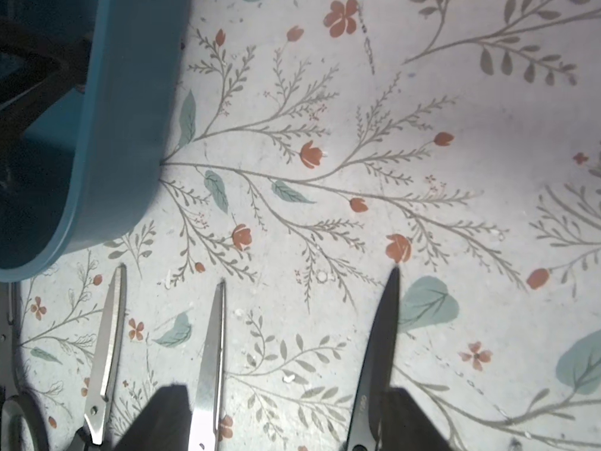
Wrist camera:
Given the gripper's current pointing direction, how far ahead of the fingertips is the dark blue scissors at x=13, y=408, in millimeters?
approximately 110 mm
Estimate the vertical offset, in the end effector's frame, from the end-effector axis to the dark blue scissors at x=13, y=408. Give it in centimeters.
down 15.4 cm
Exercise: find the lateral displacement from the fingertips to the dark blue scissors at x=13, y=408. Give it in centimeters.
left 17.8 cm
